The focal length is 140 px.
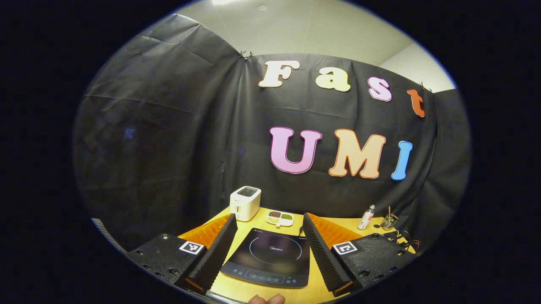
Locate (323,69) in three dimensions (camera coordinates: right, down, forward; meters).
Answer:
(0.361, -0.665, 0.697)

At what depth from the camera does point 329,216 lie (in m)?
0.760

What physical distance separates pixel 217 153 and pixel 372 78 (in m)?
1.233

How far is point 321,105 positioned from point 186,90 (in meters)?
0.744

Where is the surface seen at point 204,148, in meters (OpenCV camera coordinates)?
(-0.390, -0.044, 0.727)

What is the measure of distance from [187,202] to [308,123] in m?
0.871

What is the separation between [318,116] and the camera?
727 mm

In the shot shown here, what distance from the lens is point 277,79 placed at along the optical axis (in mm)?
806

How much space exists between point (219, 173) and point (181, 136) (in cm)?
42.1

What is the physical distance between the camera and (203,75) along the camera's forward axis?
0.547m

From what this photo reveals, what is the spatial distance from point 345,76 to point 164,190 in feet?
4.166

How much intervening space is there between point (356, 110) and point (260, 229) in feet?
2.898

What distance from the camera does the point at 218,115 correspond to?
78.0 centimetres

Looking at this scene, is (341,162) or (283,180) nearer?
(341,162)

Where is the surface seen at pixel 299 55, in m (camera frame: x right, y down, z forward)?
(0.217, -0.859, 0.743)

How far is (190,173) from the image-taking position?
2.083 ft

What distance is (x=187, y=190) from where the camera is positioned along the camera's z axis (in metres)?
0.607

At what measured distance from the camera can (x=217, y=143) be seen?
82.5cm

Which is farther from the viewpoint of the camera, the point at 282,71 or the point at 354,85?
the point at 282,71

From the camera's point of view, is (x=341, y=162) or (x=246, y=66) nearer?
(x=341, y=162)

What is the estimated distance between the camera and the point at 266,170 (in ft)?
2.773
